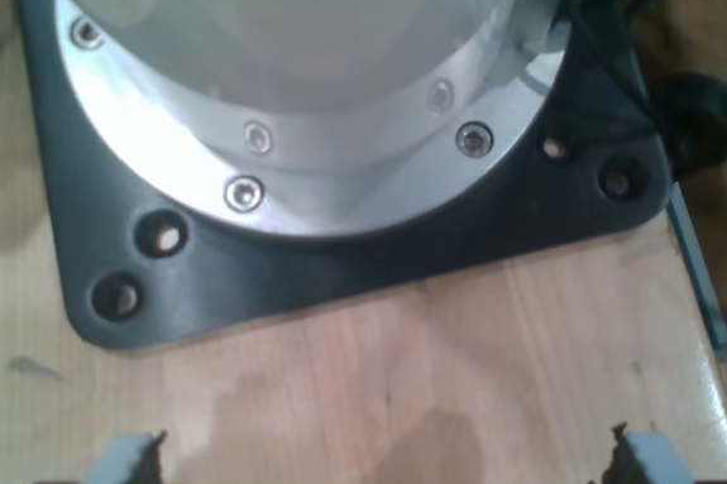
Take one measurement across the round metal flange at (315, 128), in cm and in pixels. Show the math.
Real size ≈ 10.0 cm
Endpoints: (81, 104), (511, 149)
Size in pixels = √((511 − 81)² + (149 − 104)²) = 432 px
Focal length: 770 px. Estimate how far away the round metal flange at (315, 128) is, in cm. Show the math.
Distance from the camera = focal length × real size ÷ size in pixels = 770 × 10.0 ÷ 432 = 17.8 cm
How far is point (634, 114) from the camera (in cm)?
19.4
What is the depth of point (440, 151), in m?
0.180
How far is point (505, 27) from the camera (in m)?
0.165
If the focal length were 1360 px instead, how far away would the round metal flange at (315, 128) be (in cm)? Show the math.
Distance from the camera = focal length × real size ÷ size in pixels = 1360 × 10.0 ÷ 432 = 31.5 cm
